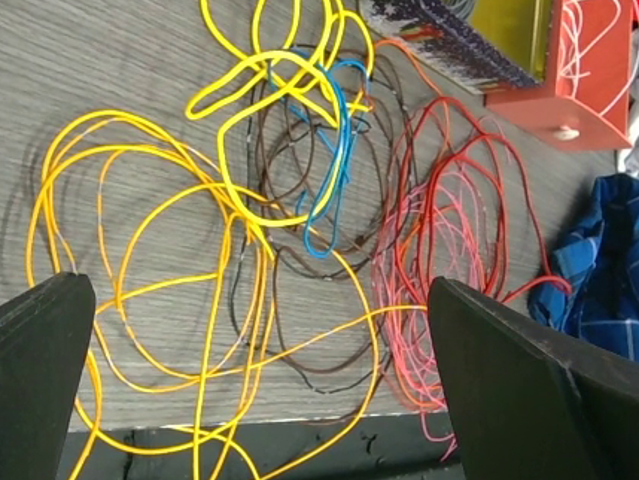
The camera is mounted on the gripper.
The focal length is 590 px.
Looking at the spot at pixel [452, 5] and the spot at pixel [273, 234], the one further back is the spot at pixel [452, 5].
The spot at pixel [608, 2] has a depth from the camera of 0.610 m.
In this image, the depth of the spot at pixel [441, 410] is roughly 0.450 m.
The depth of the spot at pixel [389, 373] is 0.402 m.
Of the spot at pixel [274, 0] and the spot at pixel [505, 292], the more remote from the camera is the spot at pixel [505, 292].
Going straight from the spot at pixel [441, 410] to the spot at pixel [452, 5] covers 0.300 m.
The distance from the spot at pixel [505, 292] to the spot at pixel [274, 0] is 0.341 m.
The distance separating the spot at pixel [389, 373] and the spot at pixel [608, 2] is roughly 0.464 m.
